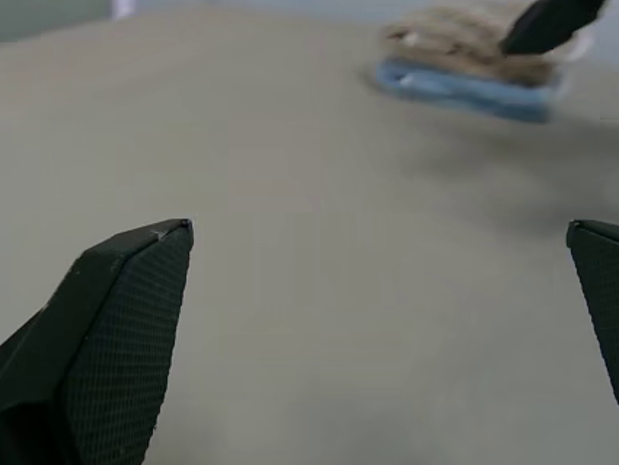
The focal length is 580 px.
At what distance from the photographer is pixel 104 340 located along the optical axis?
0.07 metres

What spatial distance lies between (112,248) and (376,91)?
463 mm

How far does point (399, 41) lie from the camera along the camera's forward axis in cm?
48.8

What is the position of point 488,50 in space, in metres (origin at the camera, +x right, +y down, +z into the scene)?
(0.147, -0.150, 0.459)

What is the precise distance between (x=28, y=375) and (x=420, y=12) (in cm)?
49.1

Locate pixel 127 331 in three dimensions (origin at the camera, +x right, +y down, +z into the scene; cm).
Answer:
(-2.3, 1.3, 7.5)

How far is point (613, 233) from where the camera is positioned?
0.09 meters

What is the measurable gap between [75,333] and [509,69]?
46.4cm

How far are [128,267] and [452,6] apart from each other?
19.06 inches

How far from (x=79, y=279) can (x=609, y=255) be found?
79mm

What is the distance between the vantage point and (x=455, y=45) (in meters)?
0.47

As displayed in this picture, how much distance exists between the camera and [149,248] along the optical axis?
0.08m

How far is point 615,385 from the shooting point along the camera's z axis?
3.51 inches

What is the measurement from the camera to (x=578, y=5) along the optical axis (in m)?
0.29

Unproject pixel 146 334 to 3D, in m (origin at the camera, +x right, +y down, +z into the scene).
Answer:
(-0.023, 0.014, 0.081)

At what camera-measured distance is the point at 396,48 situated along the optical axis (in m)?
0.49

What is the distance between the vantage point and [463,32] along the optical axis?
0.47m
